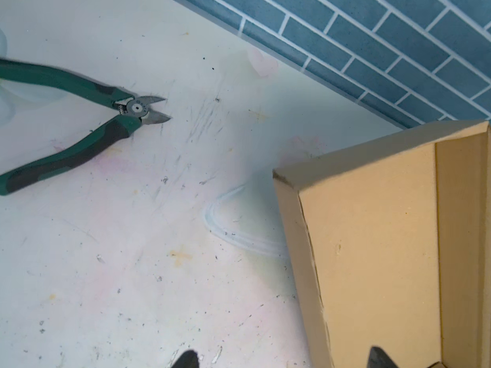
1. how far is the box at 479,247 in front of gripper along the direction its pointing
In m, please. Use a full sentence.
The fingertips would draw even with the box at 479,247 after a forward move of 0.117 m.
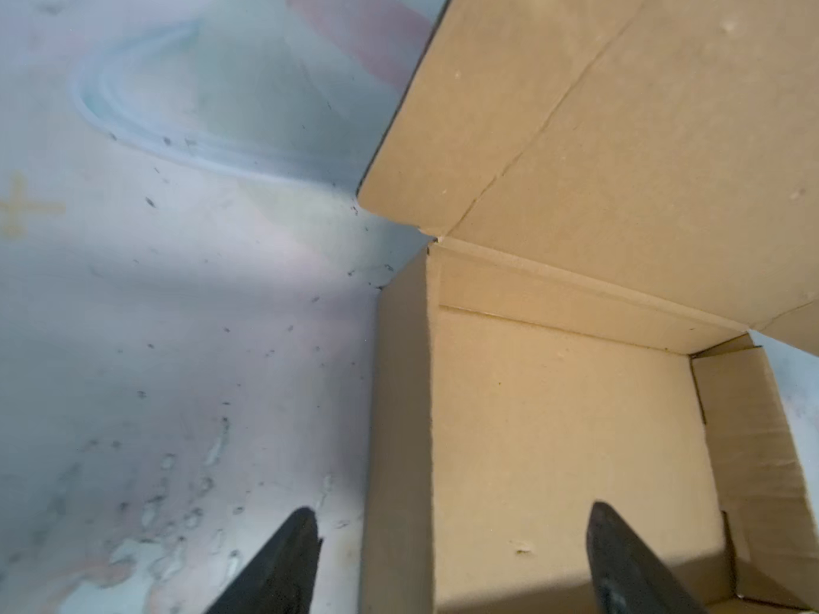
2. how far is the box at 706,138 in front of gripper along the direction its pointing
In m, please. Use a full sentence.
The fingertips would draw even with the box at 706,138 after a forward move of 0.075 m.
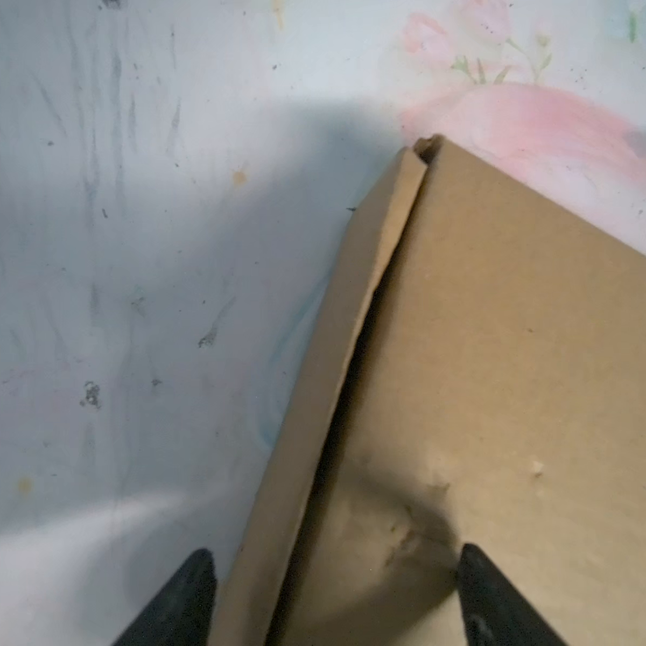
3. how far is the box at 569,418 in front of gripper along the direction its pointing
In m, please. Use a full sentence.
The fingertips would draw even with the box at 569,418 after a forward move of 0.024 m.
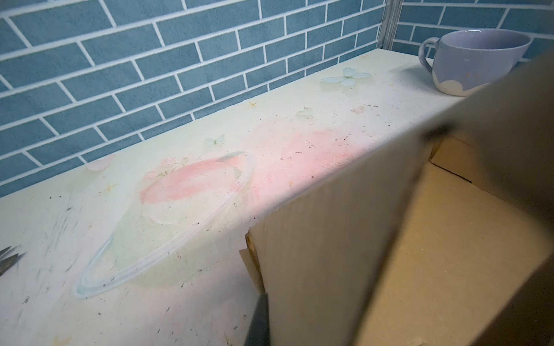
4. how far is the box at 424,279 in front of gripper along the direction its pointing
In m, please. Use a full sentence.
The fingertips would draw even with the box at 424,279 after a forward move of 0.061 m.
